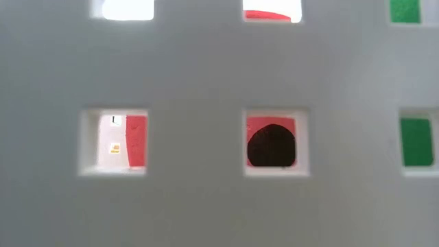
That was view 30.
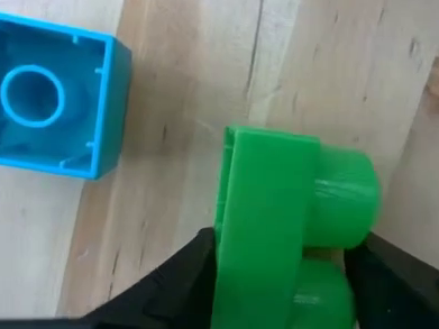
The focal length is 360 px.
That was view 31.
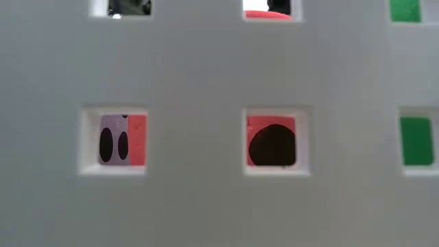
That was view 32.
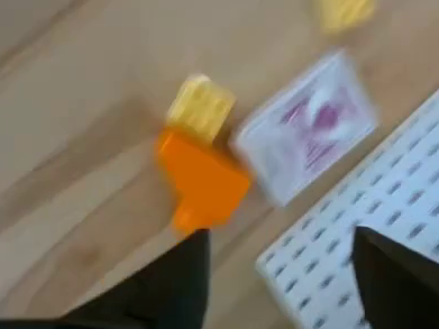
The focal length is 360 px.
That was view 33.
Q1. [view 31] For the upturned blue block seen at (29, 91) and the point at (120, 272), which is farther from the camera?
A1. The point at (120, 272)

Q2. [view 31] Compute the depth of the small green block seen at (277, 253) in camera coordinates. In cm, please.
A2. 8.3 cm

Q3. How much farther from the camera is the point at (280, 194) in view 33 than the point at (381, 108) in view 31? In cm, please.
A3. 15.8 cm

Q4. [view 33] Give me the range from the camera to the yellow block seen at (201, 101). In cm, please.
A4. 23.0 cm

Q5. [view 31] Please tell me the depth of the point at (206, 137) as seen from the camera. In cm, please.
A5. 10.5 cm

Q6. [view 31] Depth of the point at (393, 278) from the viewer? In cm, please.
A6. 7.2 cm

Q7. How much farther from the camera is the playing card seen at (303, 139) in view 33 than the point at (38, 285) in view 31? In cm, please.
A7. 14.5 cm

